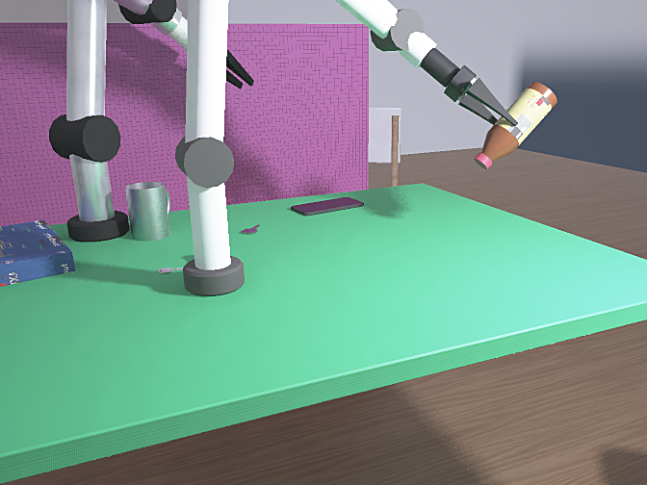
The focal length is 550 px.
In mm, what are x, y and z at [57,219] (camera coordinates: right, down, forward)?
(-725, -62, 1512)

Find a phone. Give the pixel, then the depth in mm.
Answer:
(326, 206), 1247 mm

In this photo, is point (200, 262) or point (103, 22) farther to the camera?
point (103, 22)

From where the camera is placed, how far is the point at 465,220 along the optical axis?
1.14 m

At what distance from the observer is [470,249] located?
38.01 inches

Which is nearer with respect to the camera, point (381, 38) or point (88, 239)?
point (381, 38)

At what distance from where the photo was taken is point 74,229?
1.05 meters

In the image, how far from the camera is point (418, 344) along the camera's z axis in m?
0.65

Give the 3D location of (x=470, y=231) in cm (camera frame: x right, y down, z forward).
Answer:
(28.3, -2.1, 106.8)

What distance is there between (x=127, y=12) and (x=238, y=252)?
65.7 centimetres

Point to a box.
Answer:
(1, 257)

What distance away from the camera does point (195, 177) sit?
74.1cm

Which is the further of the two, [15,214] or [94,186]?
[15,214]

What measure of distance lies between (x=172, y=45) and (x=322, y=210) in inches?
26.56

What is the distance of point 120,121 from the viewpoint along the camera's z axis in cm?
150.3

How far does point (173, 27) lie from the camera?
127.0cm

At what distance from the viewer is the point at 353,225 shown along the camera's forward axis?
44.26 inches

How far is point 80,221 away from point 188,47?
498 millimetres

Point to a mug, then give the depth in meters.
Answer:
[148, 211], 1.039 meters

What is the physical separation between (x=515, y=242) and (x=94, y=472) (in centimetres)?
123.4

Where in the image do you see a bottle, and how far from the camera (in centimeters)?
(525, 118), 94.2 centimeters
